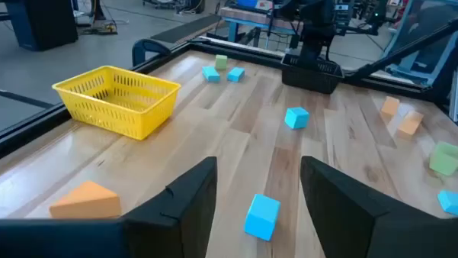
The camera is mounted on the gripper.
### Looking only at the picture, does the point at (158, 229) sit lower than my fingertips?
Yes.

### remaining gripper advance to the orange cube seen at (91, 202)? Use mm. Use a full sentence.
The approach-axis offset between the TCP and the orange cube seen at (91, 202) is 104 mm.

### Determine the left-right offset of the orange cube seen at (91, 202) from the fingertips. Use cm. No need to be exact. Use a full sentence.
I need to move sideways to line up with the orange cube seen at (91, 202), and the move is 16 cm left.

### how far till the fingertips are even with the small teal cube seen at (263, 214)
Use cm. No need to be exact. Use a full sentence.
The approach-axis offset between the TCP and the small teal cube seen at (263, 214) is 11 cm.

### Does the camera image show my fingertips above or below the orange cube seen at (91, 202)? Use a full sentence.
In the camera image, the fingertips are above the orange cube seen at (91, 202).

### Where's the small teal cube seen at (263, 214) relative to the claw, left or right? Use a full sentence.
In the photo, the small teal cube seen at (263, 214) is found to the right of the gripper.

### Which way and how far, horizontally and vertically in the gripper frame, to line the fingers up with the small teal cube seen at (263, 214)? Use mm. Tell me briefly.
Go 13 mm right and 116 mm down.

